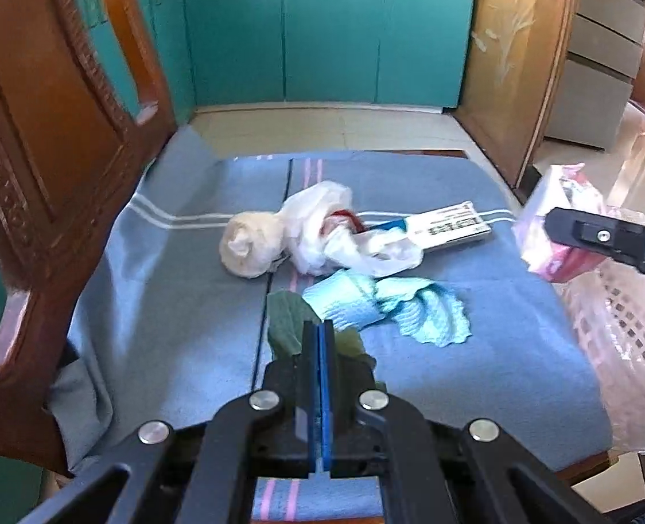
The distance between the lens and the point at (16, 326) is 14.4 cm.
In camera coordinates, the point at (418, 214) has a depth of 35.0 cm.
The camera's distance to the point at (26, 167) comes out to 15.7 cm.
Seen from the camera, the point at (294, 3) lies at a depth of 115.9 cm.
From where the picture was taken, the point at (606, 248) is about 12.7 cm away.
